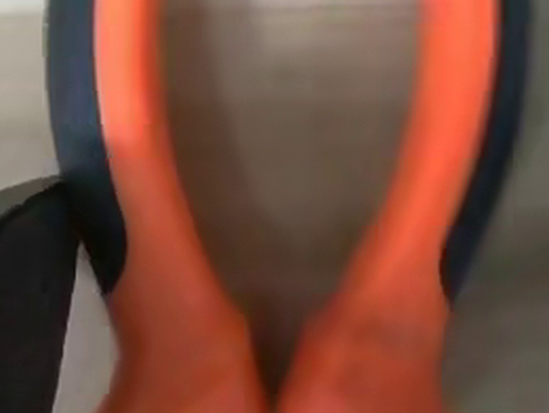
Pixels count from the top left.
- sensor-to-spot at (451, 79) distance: 97 millimeters
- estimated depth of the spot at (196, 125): 109 millimeters
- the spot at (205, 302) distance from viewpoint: 95 millimeters
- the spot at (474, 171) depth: 96 millimeters
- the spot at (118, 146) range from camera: 95 millimeters
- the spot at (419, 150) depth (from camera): 97 millimeters
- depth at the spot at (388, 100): 109 millimeters
